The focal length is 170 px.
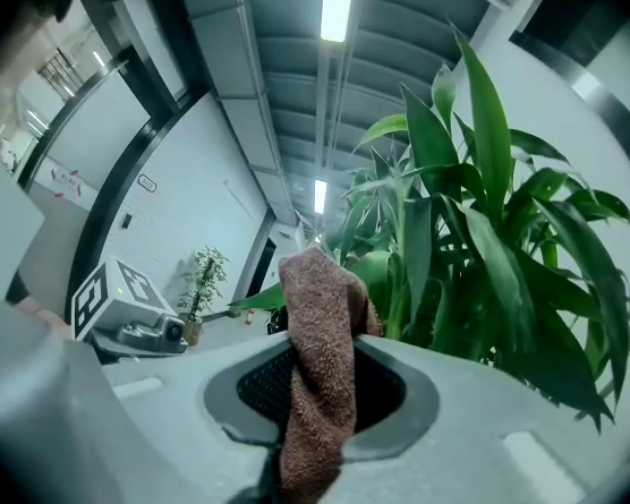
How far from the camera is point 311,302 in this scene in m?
0.082

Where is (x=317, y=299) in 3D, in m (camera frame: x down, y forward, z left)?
(0.023, 0.083, -0.001)

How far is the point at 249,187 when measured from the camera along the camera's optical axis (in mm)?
3520

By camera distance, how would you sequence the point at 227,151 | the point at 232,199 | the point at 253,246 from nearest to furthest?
the point at 227,151 < the point at 232,199 < the point at 253,246

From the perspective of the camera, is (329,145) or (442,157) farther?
(329,145)

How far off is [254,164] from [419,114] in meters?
2.997

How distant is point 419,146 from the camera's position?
6.68 inches

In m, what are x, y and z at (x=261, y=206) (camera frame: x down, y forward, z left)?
(-1.166, 4.276, 1.400)

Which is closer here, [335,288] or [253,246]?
[335,288]

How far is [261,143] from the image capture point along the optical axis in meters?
2.072

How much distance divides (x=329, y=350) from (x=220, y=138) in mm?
3145

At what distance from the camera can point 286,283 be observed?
94mm

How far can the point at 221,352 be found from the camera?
0.220 ft

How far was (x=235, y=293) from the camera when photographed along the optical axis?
4.286 meters

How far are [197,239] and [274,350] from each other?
311.0 centimetres

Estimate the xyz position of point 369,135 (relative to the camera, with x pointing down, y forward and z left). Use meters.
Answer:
(-0.242, 0.302, -0.111)

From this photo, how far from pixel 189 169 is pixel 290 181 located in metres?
1.914

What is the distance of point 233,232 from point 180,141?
84.09 inches

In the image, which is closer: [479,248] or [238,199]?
[479,248]

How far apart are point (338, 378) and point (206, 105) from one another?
2.947 m

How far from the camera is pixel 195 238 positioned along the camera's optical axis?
8.124 ft

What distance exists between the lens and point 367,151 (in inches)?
80.80

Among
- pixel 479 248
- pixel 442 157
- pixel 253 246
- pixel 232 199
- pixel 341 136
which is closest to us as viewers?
pixel 479 248
